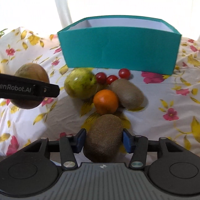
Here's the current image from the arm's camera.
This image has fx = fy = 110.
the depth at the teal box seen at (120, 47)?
approx. 230 millimetres
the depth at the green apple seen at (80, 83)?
approx. 183 millimetres
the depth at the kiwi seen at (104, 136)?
approx. 108 millimetres
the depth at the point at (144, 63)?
approx. 243 millimetres
